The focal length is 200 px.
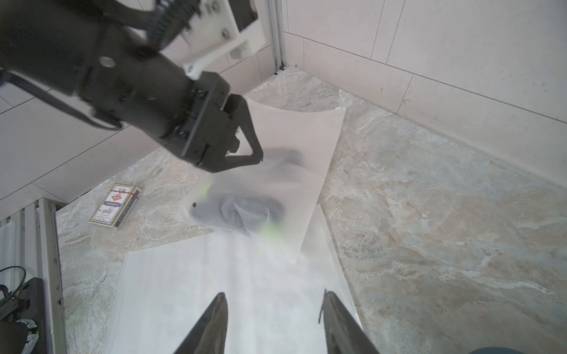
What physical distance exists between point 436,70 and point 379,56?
11.1cm

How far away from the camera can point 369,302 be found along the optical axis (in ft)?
0.878

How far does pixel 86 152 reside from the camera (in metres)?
0.485

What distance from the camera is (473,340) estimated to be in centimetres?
23.2

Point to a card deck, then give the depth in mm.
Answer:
[115, 206], 408 mm

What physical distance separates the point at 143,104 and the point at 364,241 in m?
0.321

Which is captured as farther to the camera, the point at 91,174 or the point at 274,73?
the point at 274,73

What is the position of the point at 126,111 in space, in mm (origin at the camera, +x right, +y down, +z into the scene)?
(-112, -54, 150)

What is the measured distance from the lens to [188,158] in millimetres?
171

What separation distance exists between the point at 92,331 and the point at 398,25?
70.7 cm

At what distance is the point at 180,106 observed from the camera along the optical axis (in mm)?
169

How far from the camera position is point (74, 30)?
11.8 cm

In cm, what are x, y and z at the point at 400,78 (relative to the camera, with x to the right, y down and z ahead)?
(26.2, -21.2, 41.4)

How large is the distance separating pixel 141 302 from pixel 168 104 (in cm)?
30.7

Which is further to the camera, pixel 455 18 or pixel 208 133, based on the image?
pixel 455 18

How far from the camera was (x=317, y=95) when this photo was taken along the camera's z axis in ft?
1.716

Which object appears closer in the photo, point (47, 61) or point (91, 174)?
point (47, 61)

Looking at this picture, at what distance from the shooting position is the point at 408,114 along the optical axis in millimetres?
444
